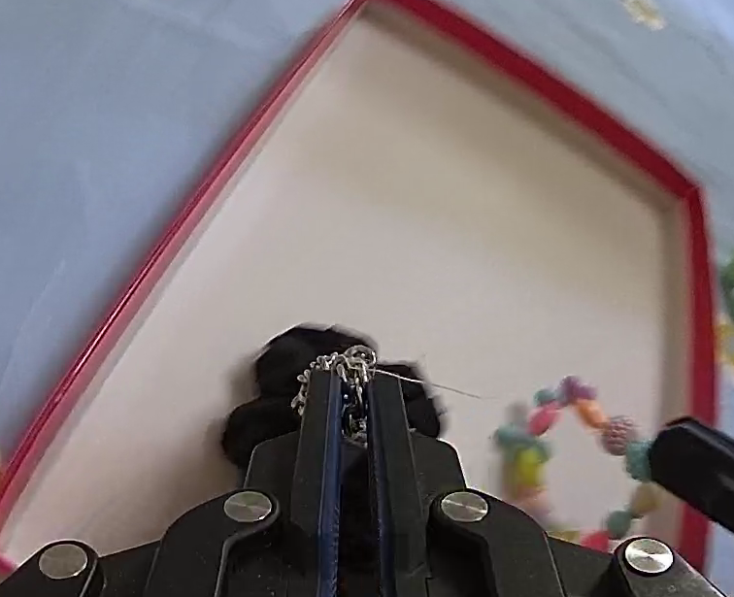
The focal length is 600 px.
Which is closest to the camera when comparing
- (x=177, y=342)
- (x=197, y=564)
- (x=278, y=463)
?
(x=197, y=564)

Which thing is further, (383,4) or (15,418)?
(383,4)

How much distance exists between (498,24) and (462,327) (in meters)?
0.204

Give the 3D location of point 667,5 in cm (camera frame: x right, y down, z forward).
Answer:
(28.1, -26.2, 45.3)

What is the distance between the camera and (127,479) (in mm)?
148

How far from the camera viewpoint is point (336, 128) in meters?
0.236

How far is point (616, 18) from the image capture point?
39.2 cm

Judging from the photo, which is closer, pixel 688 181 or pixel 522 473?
pixel 522 473

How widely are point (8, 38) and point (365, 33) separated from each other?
0.545 feet

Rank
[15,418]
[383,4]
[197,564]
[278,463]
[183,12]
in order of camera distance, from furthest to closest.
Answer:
[383,4], [183,12], [15,418], [278,463], [197,564]

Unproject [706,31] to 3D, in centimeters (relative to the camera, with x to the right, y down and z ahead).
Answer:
(33.0, -24.7, 46.8)

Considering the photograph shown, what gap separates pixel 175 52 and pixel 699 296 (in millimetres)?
263

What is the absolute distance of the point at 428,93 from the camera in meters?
0.270

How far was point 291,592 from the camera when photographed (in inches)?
2.71

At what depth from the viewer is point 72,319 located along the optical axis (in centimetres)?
16.2

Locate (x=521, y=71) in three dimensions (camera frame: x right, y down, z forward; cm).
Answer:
(8.0, -11.4, 28.3)

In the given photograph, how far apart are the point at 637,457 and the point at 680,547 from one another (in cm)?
4.5

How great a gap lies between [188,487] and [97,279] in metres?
0.069

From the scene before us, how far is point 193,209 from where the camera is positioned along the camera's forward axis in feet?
0.536

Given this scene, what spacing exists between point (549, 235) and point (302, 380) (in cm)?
14.8

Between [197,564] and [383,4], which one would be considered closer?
[197,564]

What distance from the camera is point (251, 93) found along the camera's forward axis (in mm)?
226

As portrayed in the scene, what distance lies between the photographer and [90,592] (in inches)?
2.49
